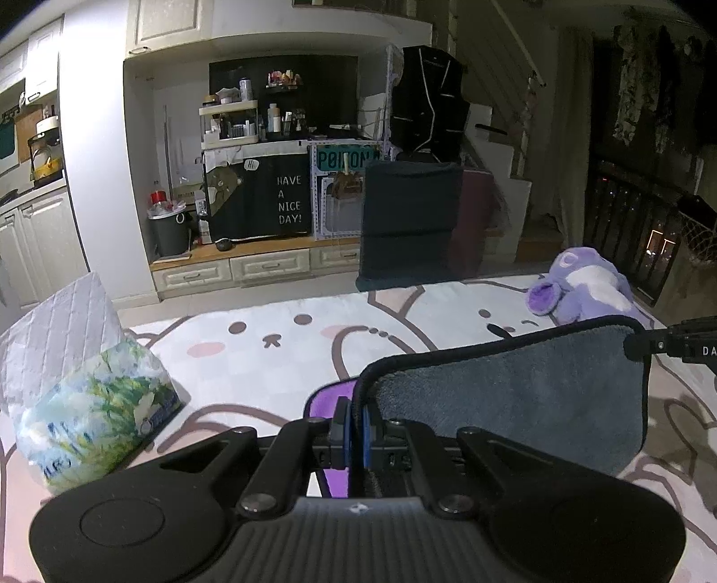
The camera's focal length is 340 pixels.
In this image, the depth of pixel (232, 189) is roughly 170.5 centimeters.
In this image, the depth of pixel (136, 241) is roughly 158.8 centimeters.
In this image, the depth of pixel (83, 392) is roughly 20.8 centimeters.
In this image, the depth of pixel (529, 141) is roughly 194.8 centimeters.
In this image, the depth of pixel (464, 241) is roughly 195.2 centimeters.
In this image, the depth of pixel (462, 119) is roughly 163.4 centimeters.
